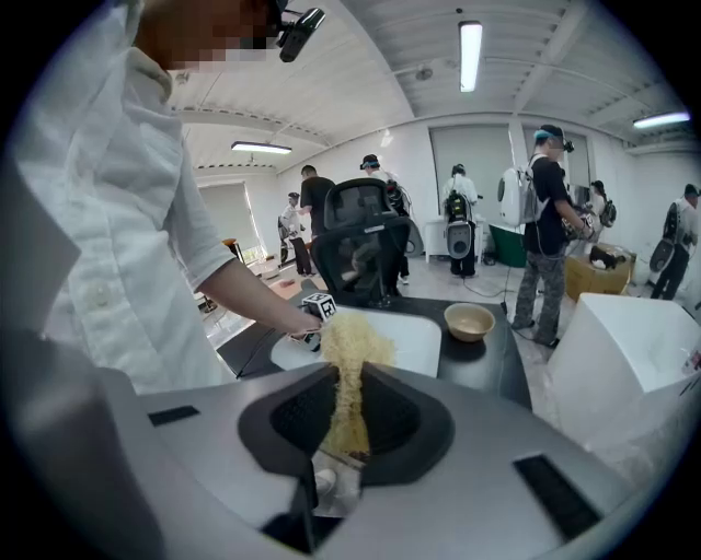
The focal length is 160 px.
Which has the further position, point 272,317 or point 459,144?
point 459,144

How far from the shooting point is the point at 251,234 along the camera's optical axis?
12.298ft

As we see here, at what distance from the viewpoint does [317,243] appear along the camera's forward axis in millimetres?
631

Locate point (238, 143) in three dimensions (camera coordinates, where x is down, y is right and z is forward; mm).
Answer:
(-1996, -1663, 1692)

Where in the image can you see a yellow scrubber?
(352, 350)

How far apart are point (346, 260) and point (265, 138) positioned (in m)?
3.277

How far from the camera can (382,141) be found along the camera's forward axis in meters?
2.737

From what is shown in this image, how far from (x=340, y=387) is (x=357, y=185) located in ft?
2.288

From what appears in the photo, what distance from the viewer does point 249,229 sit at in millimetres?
3683

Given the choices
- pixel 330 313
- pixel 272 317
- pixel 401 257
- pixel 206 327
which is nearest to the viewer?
pixel 272 317

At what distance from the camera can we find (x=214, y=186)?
2.775 metres

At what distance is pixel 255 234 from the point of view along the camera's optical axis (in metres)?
3.861

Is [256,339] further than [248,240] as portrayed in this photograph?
No

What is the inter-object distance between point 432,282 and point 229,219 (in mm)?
4426

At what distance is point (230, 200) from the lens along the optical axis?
10.407ft

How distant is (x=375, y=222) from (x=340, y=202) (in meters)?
0.167

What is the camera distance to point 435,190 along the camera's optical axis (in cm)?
277.8

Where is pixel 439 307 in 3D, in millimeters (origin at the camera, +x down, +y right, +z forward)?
(84, 270, 477)
